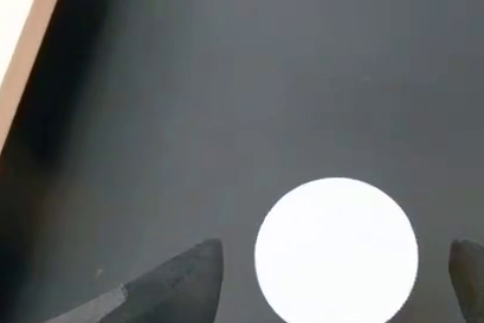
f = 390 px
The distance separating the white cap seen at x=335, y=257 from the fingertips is 0.002 m.
